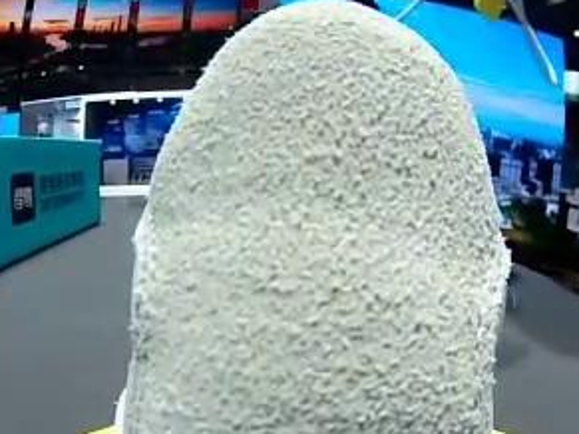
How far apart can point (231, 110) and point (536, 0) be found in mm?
5941

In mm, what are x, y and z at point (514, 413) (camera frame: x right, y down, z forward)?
(105, 89, 161)

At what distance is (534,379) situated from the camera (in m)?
0.192

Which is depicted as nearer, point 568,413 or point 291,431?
point 291,431

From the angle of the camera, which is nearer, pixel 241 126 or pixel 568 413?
pixel 241 126

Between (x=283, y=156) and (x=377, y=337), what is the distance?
1.04 inches

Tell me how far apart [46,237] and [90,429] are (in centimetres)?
40.3

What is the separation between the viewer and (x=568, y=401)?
165 mm

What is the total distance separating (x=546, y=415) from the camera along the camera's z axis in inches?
6.16

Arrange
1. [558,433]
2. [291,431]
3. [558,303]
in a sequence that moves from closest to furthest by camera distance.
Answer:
[291,431] → [558,433] → [558,303]

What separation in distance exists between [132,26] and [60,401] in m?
5.789

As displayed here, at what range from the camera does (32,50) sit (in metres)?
4.695

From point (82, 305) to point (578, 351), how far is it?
1.182 feet

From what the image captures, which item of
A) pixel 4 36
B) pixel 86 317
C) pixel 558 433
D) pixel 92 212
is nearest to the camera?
pixel 558 433

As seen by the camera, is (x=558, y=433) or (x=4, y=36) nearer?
(x=558, y=433)

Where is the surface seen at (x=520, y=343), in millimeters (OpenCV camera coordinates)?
(154, 81, 242)

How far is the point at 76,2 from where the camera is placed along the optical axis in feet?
15.388

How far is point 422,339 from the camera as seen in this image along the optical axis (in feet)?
0.167

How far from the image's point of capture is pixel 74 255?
0.444m

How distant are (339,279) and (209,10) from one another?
19.007 ft

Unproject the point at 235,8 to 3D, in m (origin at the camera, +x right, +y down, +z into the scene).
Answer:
(-0.733, -2.765, 5.074)

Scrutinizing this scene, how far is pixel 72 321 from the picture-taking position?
25.7 cm

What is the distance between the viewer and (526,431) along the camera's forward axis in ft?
0.477
